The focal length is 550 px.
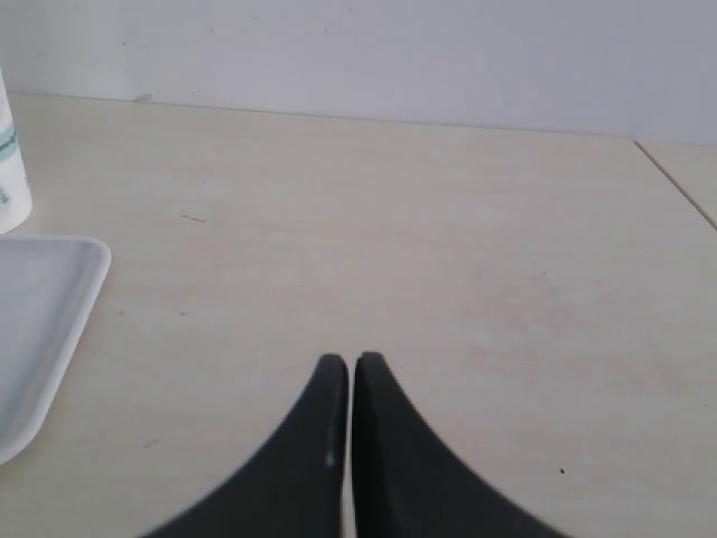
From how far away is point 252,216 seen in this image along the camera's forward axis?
0.481m

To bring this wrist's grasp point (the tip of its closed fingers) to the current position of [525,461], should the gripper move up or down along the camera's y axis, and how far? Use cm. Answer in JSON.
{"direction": "down", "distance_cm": 8.4}

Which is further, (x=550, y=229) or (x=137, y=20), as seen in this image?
(x=137, y=20)

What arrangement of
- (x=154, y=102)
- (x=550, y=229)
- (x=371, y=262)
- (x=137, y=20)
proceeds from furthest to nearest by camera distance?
(x=154, y=102) > (x=137, y=20) > (x=550, y=229) > (x=371, y=262)

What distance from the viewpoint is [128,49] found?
0.636 m

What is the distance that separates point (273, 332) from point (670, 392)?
0.255 metres

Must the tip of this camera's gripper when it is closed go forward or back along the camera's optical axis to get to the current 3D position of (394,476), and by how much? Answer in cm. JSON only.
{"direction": "back", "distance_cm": 4.8}

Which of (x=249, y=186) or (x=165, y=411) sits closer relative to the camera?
(x=165, y=411)

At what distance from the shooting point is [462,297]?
41.1 cm

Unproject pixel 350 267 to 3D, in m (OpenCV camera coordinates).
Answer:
(-0.005, 0.016, 0.432)

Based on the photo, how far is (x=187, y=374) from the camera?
1.088ft

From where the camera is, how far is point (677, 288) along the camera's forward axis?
17.37 inches

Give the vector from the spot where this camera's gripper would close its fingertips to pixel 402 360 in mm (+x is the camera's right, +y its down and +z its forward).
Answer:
(30, 41, 234)

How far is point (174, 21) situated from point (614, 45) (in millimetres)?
489

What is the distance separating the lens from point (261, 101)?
2.197ft

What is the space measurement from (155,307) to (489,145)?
0.430 meters

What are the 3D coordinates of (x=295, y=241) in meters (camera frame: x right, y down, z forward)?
(-0.051, -0.005, 0.455)

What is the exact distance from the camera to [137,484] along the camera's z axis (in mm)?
273

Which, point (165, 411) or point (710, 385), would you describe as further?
point (710, 385)

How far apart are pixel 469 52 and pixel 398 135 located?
0.121 meters

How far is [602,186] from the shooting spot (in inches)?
22.86

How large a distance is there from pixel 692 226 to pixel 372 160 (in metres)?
0.315

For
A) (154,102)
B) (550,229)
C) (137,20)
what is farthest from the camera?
(154,102)

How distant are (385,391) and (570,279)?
14.93 inches

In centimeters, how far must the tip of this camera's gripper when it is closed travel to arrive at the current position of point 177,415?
22.0

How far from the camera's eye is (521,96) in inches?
25.94

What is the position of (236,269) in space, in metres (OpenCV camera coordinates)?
(-0.091, 0.017, 0.419)
